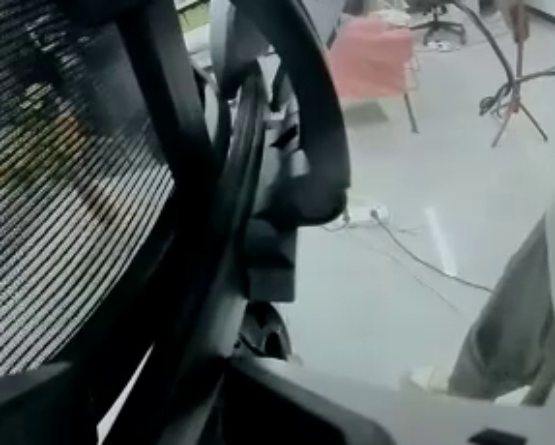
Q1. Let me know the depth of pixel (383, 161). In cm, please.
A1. 176 centimetres

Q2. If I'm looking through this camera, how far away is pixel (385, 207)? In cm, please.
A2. 150 centimetres

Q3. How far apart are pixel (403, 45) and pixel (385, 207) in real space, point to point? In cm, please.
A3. 90 centimetres

